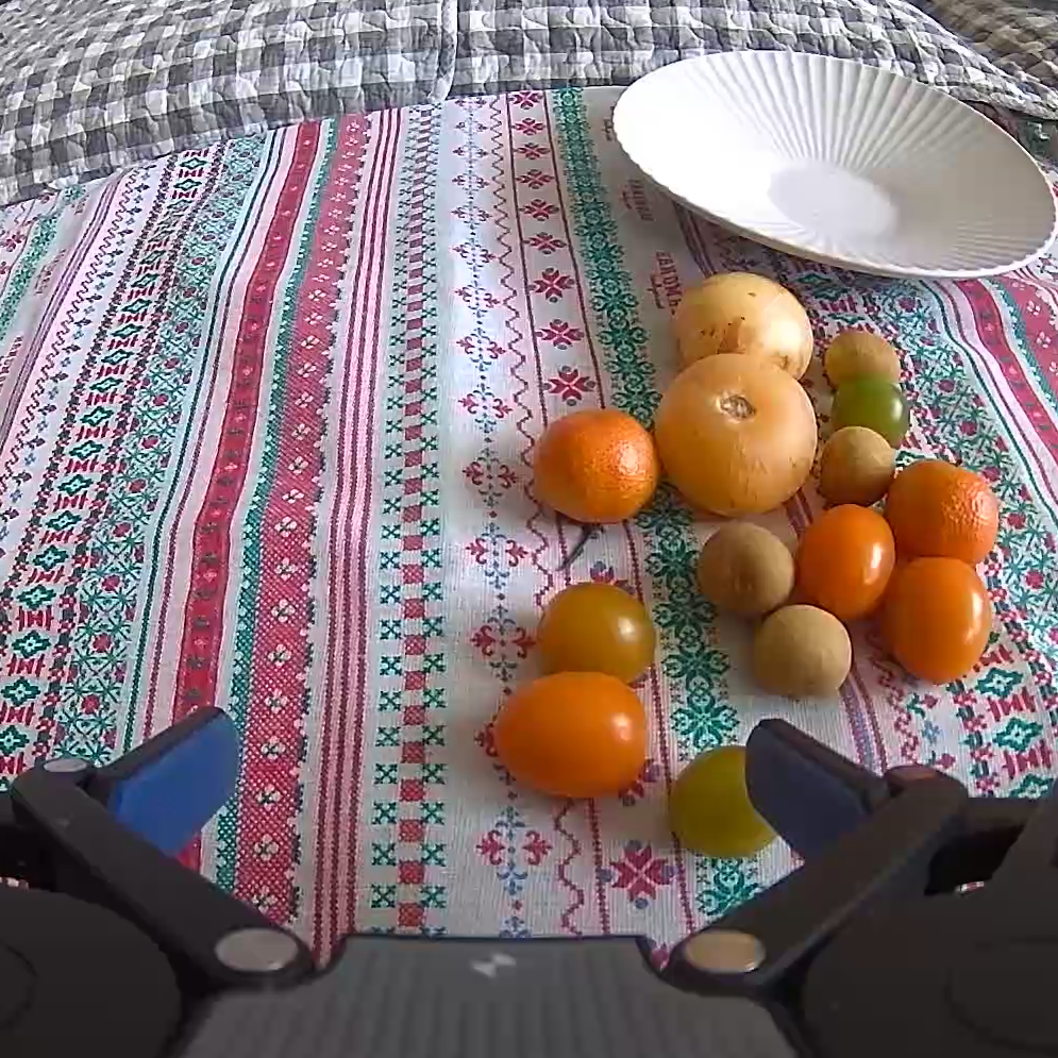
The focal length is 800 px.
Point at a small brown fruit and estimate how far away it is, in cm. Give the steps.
Location: (742, 575)
Endpoints: (707, 542), (784, 599)
Span in the image = √((784 - 707)² + (599 - 542)²) = 96 px
Actual span ≈ 2.7 cm
Depth = focal length · actual span / span in the image = 800 · 2.7 / 96 = 22.5 cm
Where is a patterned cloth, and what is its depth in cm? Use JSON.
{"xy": [182, 432], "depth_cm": 28.8}
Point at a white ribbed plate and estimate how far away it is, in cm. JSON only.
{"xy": [825, 158], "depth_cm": 34.8}
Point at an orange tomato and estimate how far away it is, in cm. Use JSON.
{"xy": [843, 561], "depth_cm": 20.7}
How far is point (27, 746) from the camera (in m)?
0.218
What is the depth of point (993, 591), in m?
0.222
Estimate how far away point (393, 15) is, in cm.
38.9
